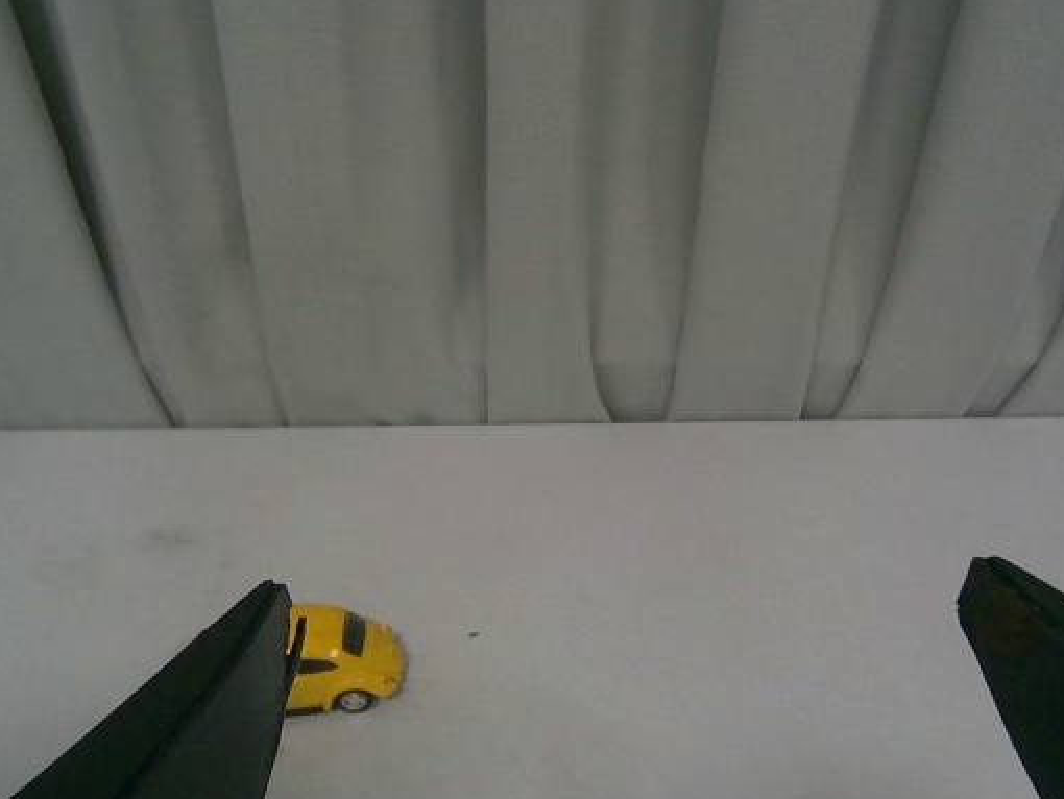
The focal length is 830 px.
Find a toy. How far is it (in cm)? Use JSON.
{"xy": [351, 666], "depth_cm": 35.9}
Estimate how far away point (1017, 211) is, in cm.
44.7
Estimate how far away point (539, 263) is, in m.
0.469
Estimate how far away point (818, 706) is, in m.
0.392
